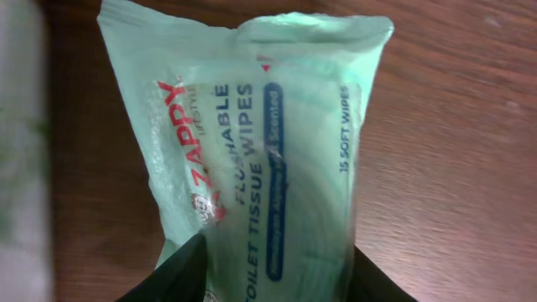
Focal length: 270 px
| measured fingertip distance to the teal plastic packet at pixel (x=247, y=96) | 5 cm. |
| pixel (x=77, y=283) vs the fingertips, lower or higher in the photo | Lower. |
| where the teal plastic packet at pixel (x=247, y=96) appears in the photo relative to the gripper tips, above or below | Above. |
